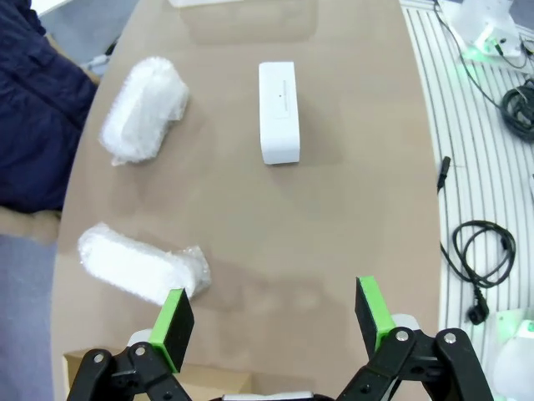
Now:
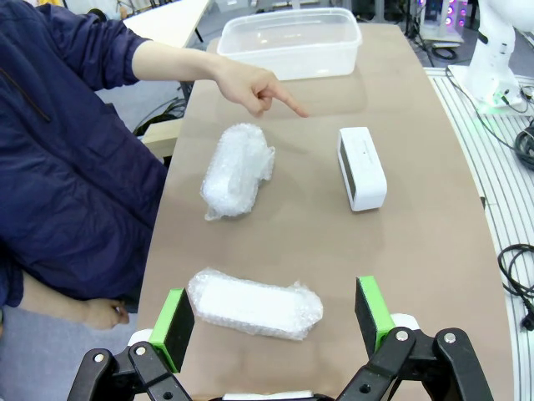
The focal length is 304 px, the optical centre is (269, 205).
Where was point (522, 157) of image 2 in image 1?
[508, 119]
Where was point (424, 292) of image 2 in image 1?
[336, 272]
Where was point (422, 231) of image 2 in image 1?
[349, 197]
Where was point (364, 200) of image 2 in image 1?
[274, 153]
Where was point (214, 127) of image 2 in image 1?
[139, 57]
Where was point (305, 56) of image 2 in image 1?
out of view
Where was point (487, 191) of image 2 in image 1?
[456, 150]
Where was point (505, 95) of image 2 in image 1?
[500, 44]
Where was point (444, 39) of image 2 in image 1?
out of view
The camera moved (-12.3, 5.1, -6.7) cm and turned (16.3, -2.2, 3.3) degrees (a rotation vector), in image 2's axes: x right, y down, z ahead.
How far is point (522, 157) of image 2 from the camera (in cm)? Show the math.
Match in image 1: (508, 119)
Lens distortion: too large to triangulate
Depth by eye ≈ 59.8 cm
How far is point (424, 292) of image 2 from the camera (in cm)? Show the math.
Match in image 1: (336, 272)
Lens distortion: too large to triangulate
Depth by eye ≈ 39.8 cm
